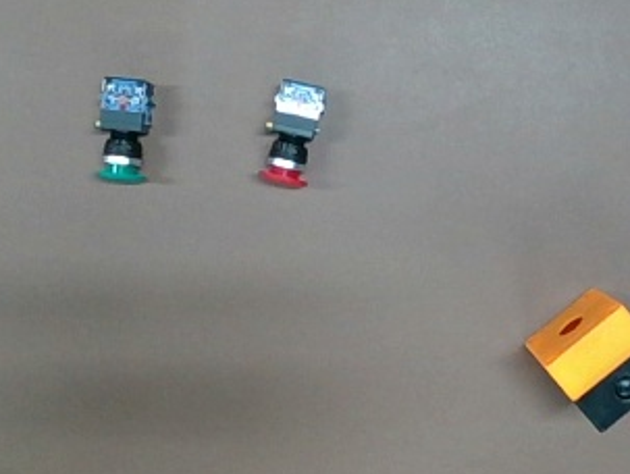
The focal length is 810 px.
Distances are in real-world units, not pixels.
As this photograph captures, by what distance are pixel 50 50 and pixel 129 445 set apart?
1.073 ft

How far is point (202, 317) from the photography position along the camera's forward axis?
658mm

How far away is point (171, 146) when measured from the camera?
64.3cm

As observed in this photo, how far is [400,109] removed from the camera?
0.631 metres

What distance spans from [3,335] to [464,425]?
0.386m

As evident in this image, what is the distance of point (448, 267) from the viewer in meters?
0.643

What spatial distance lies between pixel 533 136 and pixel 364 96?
136mm

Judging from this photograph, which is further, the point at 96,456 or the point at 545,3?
the point at 96,456

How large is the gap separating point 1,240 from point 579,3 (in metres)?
0.496

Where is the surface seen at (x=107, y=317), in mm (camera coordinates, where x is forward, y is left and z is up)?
(661, 169, -65)

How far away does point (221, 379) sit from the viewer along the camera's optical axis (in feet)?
2.176

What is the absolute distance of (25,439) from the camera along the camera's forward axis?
67.7cm

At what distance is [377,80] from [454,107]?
0.210 ft

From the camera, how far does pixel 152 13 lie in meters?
0.631

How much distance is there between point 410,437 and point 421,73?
0.967 ft

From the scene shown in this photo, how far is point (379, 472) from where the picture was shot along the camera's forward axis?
667 mm

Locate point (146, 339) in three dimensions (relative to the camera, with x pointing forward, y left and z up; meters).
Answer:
(0.662, 0.137, -0.084)

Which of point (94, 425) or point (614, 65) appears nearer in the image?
point (614, 65)

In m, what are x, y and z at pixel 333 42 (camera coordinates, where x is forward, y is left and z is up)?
(0.627, -0.015, 0.152)

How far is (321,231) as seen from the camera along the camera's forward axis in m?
0.645

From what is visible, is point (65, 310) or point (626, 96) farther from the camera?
point (65, 310)
